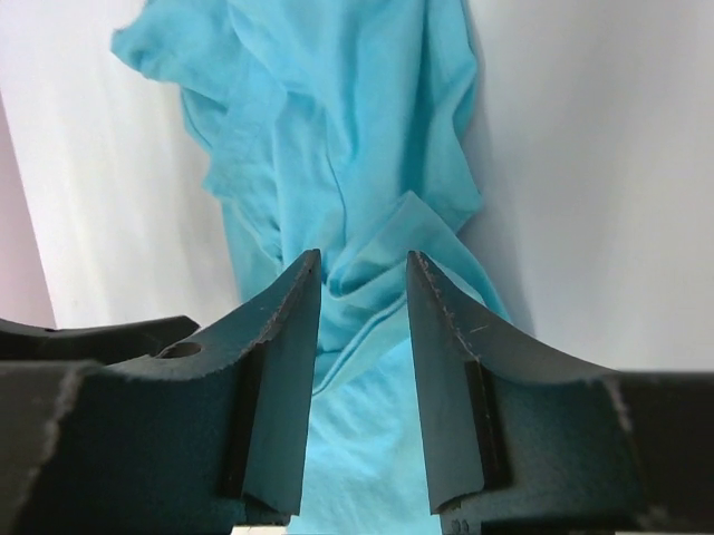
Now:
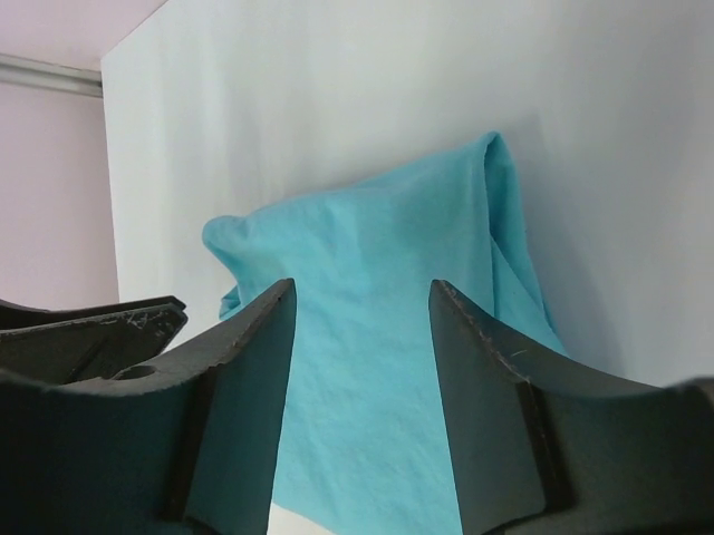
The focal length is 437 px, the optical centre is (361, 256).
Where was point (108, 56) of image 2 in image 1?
out of view
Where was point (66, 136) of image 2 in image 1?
out of view
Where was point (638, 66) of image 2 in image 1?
out of view
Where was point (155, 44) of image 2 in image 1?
[44, 23]
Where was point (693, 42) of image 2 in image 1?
out of view
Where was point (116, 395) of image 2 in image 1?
on the gripper
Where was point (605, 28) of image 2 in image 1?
out of view
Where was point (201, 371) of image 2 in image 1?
on the gripper
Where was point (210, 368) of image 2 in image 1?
on the gripper
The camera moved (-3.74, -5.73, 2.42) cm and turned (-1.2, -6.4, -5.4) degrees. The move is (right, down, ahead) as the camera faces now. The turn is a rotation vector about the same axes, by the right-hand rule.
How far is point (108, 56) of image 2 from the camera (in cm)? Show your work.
Same point in image 1: out of view, so can't triangulate
Depth by eye: about 57.3 cm
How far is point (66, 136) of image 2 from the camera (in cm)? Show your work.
Same point in image 1: out of view, so can't triangulate
Depth by eye: about 64.2 cm
